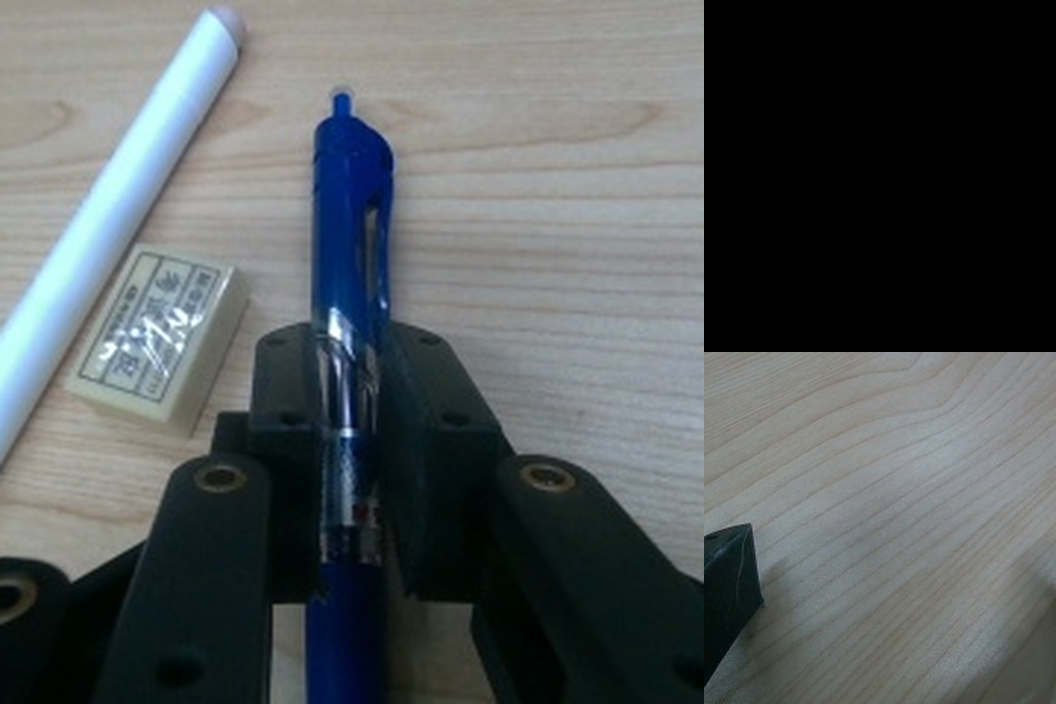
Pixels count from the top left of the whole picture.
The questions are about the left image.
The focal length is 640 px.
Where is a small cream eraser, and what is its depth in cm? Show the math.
Position in the image: (160, 341)
Edges: (125, 412), (191, 255)
Size in pixels = √((191 - 125)² + (412 - 255)²) = 170 px
Actual size ≈ 3.2 cm
Depth = focal length · actual size / size in pixels = 640 · 3.2 / 170 = 12.0 cm
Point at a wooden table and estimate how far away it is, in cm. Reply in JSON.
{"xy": [661, 221], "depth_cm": 11.8}
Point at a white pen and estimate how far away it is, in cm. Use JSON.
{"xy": [56, 309], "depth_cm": 12.5}
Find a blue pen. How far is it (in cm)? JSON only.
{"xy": [350, 280], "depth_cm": 9.7}
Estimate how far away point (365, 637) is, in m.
0.08
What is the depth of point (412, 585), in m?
0.07
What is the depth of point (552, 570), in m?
0.06
